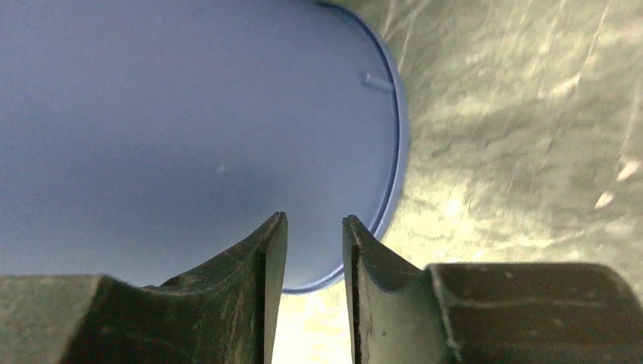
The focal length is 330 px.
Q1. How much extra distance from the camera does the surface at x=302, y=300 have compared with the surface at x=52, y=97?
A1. 15.6 cm

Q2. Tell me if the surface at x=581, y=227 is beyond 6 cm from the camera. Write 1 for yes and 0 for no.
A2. 1

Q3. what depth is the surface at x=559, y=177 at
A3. 15.2 cm

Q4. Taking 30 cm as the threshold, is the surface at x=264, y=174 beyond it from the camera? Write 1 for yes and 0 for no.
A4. 0

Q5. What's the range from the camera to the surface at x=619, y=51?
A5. 13.9 cm

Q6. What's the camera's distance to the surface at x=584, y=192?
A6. 14.6 cm

